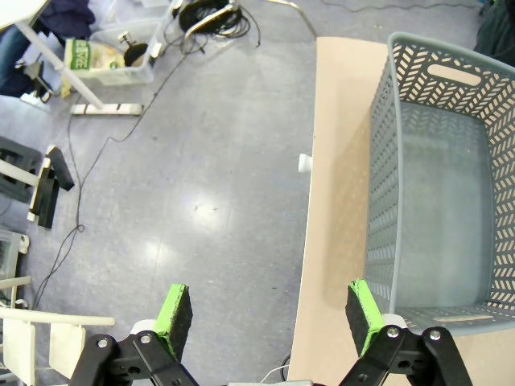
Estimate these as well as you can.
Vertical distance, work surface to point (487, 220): 0.0 centimetres
